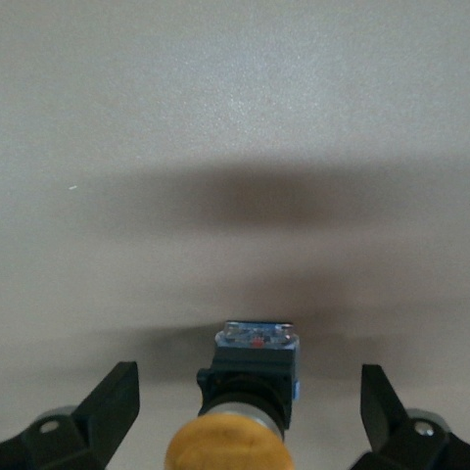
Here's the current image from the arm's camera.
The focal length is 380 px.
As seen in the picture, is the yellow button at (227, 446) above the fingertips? no
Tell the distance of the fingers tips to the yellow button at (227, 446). roughly 5.7 centimeters
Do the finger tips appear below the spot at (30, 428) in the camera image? no
